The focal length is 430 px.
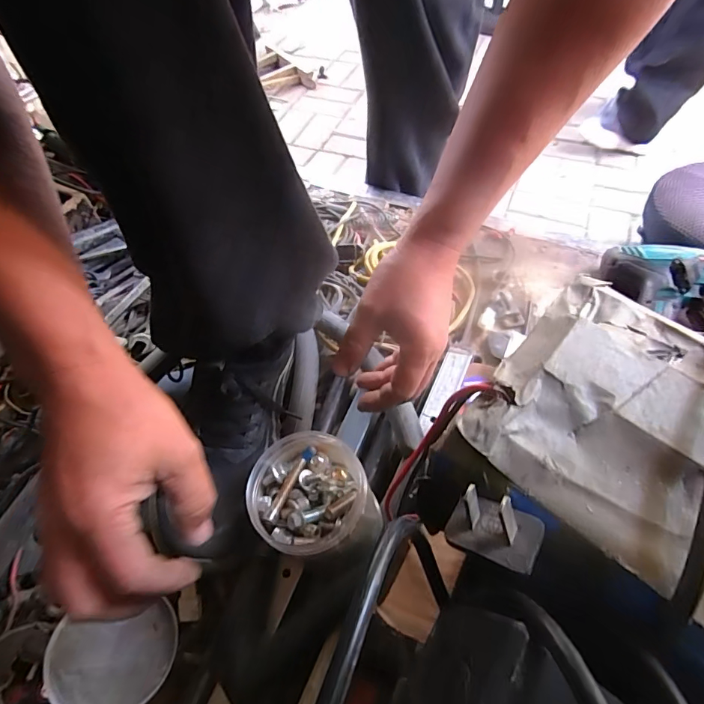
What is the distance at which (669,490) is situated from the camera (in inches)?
5.62

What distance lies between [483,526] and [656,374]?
0.294 ft

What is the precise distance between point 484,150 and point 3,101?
0.915 ft

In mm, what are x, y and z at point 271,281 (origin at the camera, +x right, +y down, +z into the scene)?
(-56, -49, 302)

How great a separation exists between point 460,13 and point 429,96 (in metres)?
0.09

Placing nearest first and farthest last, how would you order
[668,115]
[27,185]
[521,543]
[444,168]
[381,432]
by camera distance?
[521,543]
[27,185]
[444,168]
[381,432]
[668,115]

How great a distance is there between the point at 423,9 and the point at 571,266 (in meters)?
0.35

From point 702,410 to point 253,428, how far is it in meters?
0.28

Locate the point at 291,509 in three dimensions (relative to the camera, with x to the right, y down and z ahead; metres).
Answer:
(-0.043, 0.112, 0.308)

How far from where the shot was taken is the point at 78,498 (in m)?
0.20

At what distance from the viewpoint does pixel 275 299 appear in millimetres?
314

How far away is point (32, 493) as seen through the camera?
34.3 cm

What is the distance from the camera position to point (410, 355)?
0.31 meters

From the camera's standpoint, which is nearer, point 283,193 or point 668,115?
point 283,193

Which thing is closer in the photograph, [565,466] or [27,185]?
[565,466]

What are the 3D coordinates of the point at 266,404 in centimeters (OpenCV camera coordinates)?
(-7.0, 4.3, 35.7)

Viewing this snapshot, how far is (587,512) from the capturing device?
0.14 meters

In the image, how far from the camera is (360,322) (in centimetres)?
31.2

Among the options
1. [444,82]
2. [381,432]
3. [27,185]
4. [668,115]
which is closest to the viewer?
[27,185]

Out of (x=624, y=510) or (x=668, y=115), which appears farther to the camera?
(x=668, y=115)

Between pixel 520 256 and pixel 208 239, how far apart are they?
1.583 ft

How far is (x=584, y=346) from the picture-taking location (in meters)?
0.17

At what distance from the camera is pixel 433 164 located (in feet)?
2.35
